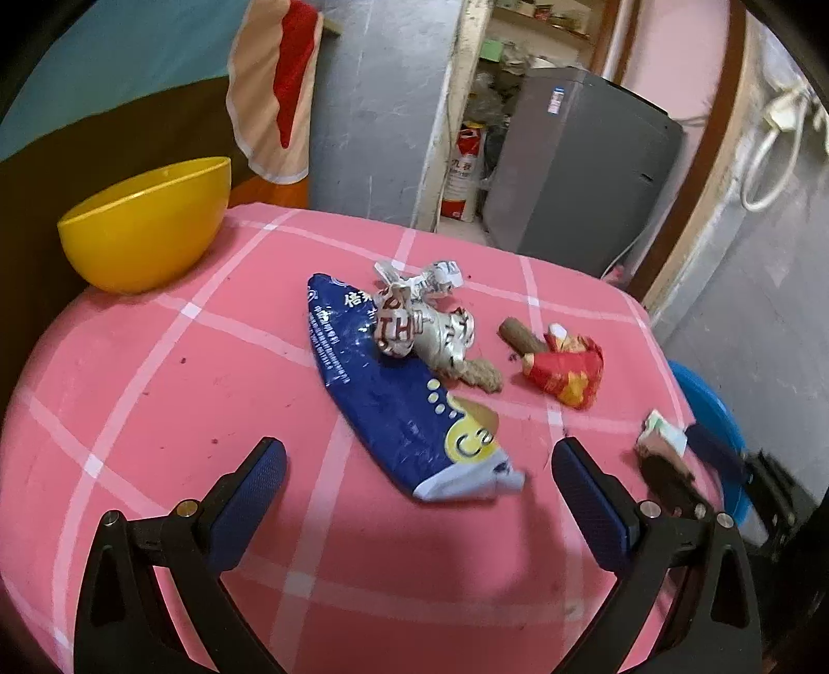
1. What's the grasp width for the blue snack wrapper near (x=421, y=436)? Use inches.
Probably around 1.7 in.
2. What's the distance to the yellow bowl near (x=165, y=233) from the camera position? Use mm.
127 mm from the camera.
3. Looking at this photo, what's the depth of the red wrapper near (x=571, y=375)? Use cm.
15.3 cm from the camera.
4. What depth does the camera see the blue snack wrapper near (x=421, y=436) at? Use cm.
Estimated at 12.3 cm.
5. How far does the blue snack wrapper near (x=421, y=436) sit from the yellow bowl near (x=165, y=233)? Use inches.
My estimate is 6.8 in.
